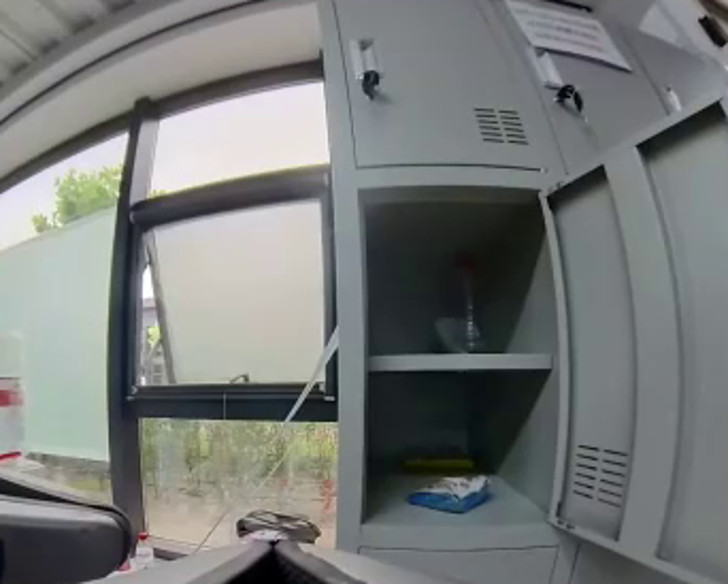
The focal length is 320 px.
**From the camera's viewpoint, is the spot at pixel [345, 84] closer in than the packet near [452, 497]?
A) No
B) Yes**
A

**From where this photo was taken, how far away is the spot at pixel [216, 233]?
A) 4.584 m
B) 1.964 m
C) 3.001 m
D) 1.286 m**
D

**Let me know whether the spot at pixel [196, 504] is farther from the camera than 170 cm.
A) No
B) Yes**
A

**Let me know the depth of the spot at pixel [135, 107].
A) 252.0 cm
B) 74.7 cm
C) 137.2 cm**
C

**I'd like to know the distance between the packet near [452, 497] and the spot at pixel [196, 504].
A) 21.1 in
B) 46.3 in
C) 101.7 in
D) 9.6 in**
B

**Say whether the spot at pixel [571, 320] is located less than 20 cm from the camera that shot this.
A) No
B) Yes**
A

